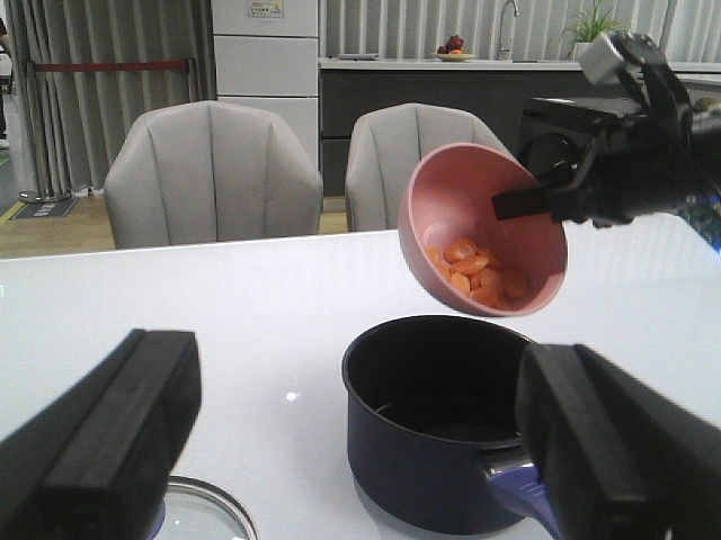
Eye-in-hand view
(1) Work out which of pixel <348, 474> and pixel <473, 135> is closer to the camera.
A. pixel <348, 474>
B. pixel <473, 135>
Solution: A
(2) is pixel <674, 270> further away than 1 m from cam
A. No
B. Yes
Solution: A
(3) distance camera pixel <192, 167>
A. 2.49 m
B. 1.30 m
C. 4.77 m
Solution: B
(4) does the camera sit more than 0.92 m from pixel <132, 324>
A. No
B. Yes
Solution: A
(5) Estimate the camera's range to pixel <180, 216>.
A. 0.37 m
B. 1.30 m
C. 0.69 m
D. 2.44 m
Solution: B
(6) What's the range from the camera to pixel <481, 138>?
A. 0.79 m
B. 1.43 m
C. 2.59 m
Solution: B
